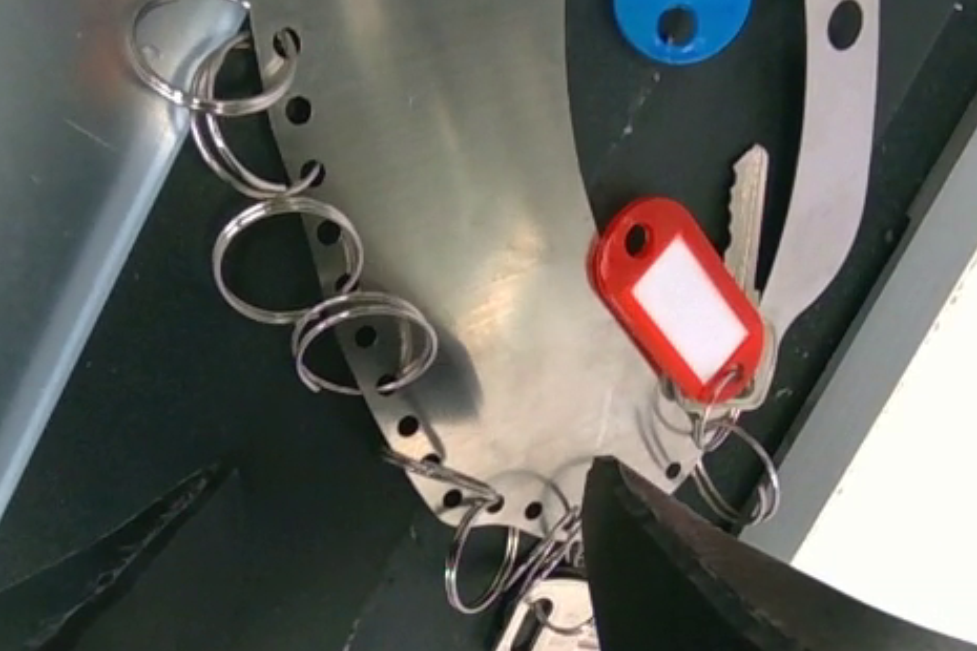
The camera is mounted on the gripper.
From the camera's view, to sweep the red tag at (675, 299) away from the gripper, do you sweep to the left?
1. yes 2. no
2
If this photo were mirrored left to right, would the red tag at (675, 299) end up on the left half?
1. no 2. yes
2
